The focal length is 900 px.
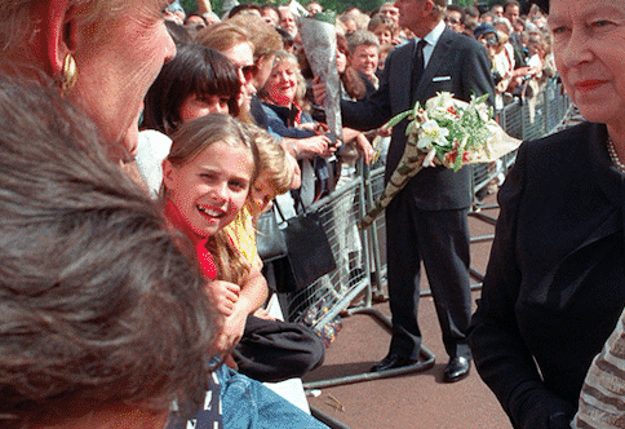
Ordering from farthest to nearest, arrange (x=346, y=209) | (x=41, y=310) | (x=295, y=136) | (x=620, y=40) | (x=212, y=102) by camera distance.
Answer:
(x=346, y=209), (x=295, y=136), (x=212, y=102), (x=620, y=40), (x=41, y=310)

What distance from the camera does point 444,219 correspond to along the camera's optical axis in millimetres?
6232

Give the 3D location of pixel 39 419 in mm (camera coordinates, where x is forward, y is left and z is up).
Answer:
(786, 237, -178)

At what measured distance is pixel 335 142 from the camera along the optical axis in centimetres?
617

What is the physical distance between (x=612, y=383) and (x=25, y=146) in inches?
59.7

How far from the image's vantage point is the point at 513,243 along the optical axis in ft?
8.08

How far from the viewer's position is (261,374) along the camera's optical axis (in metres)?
3.13

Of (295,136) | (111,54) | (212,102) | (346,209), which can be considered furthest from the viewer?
(346,209)

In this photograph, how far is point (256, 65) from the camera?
525cm

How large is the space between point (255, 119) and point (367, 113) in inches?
77.4

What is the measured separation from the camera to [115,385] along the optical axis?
795 mm

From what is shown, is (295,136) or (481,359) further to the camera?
(295,136)

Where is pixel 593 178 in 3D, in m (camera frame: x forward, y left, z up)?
(2.32, -0.73, 0.09)

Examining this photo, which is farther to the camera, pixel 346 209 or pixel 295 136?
pixel 346 209

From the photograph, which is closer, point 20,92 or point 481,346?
point 20,92

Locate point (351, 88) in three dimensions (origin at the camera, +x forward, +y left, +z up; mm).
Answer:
(7622, -337, 1058)

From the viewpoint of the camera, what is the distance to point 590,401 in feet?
6.55

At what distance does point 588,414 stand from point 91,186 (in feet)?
5.03

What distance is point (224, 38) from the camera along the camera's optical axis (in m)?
4.68

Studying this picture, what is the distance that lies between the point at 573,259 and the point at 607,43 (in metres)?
0.55

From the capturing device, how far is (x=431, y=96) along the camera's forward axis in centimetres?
637

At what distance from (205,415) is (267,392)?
1.55 m

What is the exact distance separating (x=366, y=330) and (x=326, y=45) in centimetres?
237
